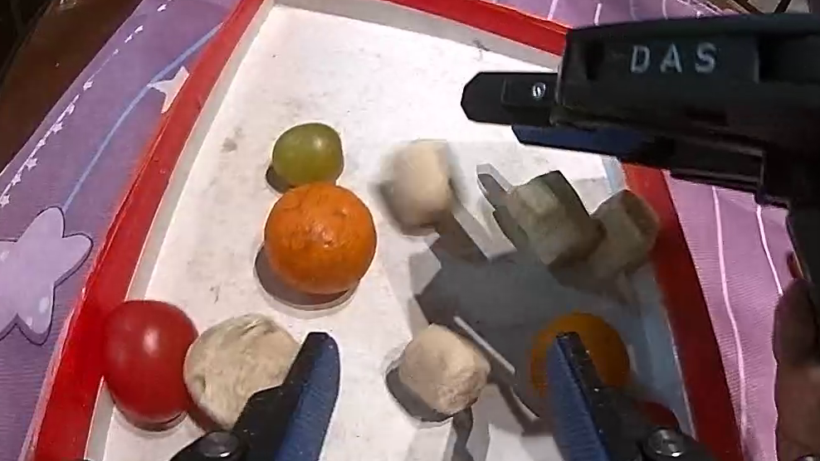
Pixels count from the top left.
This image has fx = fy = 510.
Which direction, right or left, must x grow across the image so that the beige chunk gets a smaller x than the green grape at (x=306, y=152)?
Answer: Left
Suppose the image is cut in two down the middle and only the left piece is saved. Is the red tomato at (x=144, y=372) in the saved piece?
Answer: Yes
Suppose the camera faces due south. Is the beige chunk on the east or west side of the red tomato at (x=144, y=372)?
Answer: West
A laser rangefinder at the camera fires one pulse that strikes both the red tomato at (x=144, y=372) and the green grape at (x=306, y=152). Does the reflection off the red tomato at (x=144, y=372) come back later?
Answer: No
